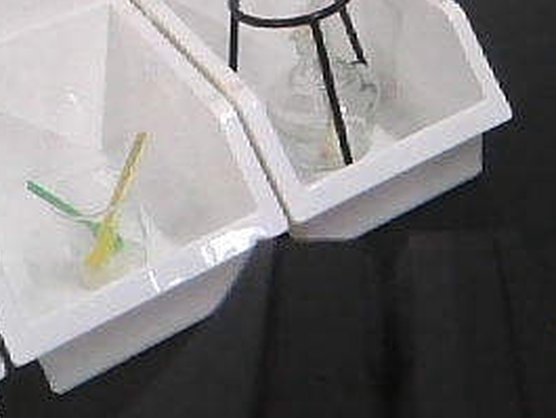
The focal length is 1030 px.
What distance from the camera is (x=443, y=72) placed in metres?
0.65

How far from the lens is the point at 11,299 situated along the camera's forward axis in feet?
1.77

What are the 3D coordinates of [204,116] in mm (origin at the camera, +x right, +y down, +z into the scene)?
(-42, -52, 589)

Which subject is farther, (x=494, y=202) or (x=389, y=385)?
(x=494, y=202)

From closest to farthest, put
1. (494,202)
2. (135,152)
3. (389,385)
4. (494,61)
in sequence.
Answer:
(389,385) → (135,152) → (494,202) → (494,61)

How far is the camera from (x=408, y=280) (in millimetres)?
112

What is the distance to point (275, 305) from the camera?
0.372 ft

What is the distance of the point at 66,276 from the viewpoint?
0.65 meters

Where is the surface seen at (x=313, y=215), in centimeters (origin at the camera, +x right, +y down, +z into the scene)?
(2.0, 0.4, 58.3)

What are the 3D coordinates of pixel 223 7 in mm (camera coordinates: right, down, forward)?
(-40, -143, 728)

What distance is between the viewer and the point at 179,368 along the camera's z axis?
0.10 m

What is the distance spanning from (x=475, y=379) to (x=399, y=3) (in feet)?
1.94

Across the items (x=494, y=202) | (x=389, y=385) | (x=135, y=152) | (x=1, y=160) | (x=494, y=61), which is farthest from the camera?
(x=494, y=61)

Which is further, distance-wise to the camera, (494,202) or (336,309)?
(494,202)

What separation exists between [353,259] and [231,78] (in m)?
0.48

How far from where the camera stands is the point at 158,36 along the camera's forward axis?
656 millimetres

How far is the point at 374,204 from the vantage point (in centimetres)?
62.7

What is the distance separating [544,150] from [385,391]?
0.61 meters

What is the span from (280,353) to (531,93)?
657 millimetres

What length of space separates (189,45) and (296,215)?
137 mm

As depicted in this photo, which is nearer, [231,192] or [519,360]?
[519,360]

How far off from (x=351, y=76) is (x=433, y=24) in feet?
0.24

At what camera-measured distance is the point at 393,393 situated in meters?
0.10
